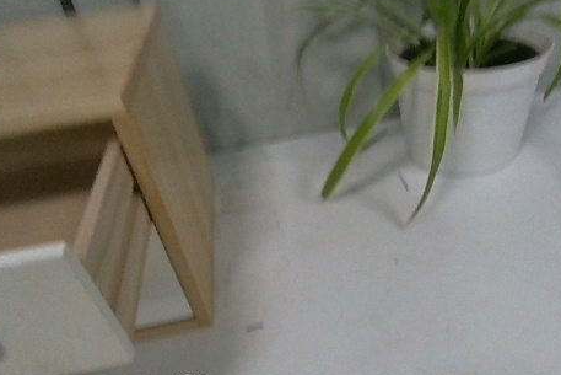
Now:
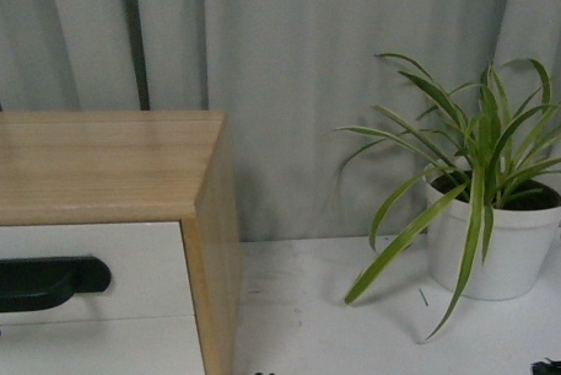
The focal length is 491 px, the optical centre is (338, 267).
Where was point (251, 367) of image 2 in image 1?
[232, 275]
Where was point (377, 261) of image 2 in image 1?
[347, 147]
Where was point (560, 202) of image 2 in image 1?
[536, 54]
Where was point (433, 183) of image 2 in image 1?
[401, 57]
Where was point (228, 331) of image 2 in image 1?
[201, 240]
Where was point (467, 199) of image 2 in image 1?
[433, 65]
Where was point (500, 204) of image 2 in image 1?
[473, 69]
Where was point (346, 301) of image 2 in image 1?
[323, 196]
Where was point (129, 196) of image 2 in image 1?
[50, 100]
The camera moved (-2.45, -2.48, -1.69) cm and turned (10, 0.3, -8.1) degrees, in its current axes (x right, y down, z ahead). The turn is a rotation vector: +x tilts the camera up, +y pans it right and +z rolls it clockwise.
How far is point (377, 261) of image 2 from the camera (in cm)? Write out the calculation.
In image 1: (347, 147)
Lens distortion: small
Corrected for the turn = (347, 147) rotated by (-10, -0.3, 8.1) degrees = (355, 237)
Disparity in y = 237 - 261 = -24 px
Pixels from centre = 237 - 267 = -30 px
Depth = (focal length * move down - pixels from centre * move ahead) / disparity = (491 * (-2.48) - (-30) * (-1.69)) / (-24) = (-1217.68 - 50.7) / (-24) = -1268.38 / (-24) = 52.8 cm
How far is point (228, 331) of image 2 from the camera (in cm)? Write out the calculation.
In image 1: (201, 240)
Lens distortion: small
Corrected for the turn = (201, 240) rotated by (-10, -0.3, 8.1) degrees = (197, 306)
Disparity in x = 197 - 228 = -31 px
Pixels from centre = 197 - 338 = -141 px
Depth = (focal length * move right - pixels from centre * move ahead) / disparity = (491 * (-2.45) - (-141) * (-1.69)) / (-31) = (-1202.95 - 238.29) / (-31) = -1441.24 / (-31) = 46.5 cm
